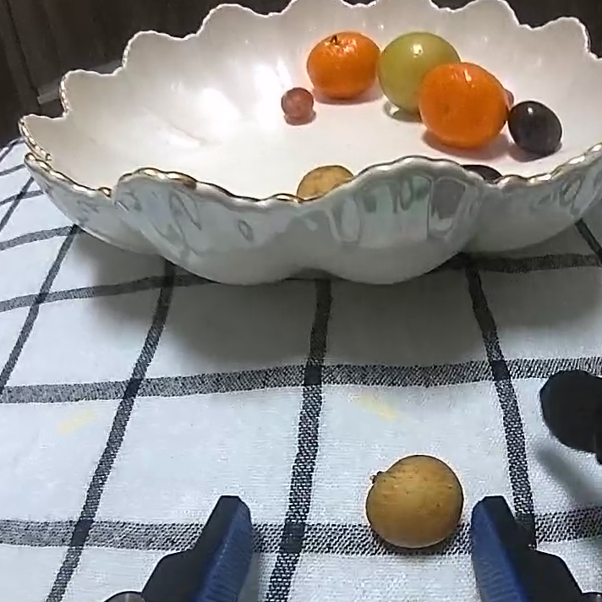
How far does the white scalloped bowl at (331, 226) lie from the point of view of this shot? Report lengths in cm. 12.5 centimeters
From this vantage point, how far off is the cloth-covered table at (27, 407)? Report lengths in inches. 6.2 inches
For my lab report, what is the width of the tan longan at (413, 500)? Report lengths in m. 0.023 meters
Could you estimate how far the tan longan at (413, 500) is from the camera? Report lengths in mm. 115 millimeters
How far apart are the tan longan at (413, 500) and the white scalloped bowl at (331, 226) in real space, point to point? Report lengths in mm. 69 millimeters
